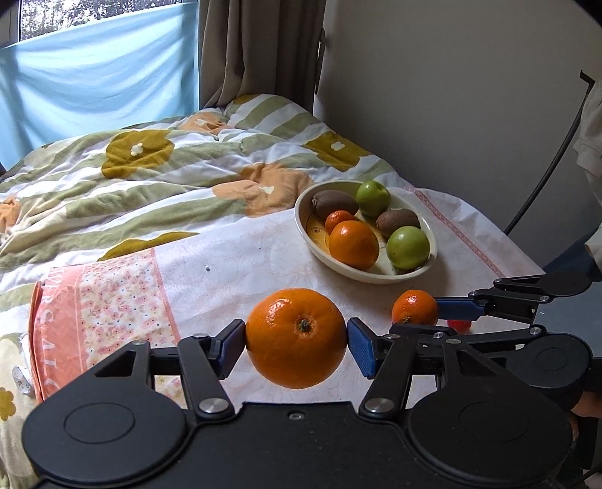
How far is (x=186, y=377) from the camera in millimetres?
73

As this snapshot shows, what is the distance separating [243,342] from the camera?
0.141m

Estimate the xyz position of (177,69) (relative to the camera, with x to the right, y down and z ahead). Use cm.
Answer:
(-59.9, -96.1, 107.1)

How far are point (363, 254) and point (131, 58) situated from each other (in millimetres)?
1415

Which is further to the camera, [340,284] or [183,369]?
[340,284]

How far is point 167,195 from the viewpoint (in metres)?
0.685

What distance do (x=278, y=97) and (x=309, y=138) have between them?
0.263m

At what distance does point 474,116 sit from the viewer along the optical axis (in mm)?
714

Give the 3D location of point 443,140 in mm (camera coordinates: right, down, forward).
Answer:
(538, -446, 862)

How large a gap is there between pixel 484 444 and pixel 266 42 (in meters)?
1.384

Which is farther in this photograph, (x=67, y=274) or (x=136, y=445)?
(x=67, y=274)

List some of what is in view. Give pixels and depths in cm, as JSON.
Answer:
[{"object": "orange", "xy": [296, 337], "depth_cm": 13.6}]

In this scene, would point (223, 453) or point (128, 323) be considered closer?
point (223, 453)

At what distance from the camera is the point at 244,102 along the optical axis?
1.065 m

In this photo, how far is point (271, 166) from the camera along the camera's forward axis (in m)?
0.816

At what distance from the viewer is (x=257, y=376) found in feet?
0.791

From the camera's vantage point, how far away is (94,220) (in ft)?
1.948

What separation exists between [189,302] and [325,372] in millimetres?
194
